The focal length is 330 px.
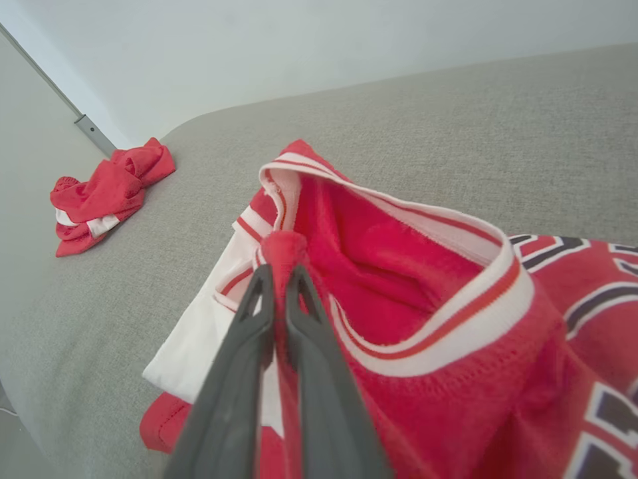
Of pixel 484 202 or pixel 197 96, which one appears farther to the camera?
pixel 197 96

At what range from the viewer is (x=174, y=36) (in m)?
0.60

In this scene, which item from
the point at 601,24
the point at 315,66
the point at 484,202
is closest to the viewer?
the point at 484,202

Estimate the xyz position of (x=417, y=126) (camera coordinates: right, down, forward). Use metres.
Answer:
(0.074, -0.085, 0.252)

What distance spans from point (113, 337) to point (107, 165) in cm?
20.5

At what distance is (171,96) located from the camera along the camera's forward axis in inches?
29.43

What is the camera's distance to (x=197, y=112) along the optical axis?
0.75m

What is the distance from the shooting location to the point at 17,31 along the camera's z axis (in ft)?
2.42

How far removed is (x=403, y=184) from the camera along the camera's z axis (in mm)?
214

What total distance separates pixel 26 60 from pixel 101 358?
3.233ft

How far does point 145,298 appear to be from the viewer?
0.25m

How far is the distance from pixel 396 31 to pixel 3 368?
622mm

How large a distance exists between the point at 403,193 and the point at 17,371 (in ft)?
1.29

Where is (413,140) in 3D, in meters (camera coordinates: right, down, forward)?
(0.068, -0.072, 0.242)

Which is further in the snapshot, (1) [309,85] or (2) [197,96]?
(2) [197,96]

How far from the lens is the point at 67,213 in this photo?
1.137 ft

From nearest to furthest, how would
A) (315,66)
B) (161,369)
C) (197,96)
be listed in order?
1. (161,369)
2. (315,66)
3. (197,96)

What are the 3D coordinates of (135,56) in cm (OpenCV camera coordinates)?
(-41.3, -41.3, 69.3)

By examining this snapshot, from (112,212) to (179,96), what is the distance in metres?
0.51

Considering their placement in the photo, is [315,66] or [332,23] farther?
[315,66]

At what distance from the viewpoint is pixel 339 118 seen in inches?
12.22

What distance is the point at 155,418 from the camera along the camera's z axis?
0.16 m

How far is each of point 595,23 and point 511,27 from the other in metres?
0.08
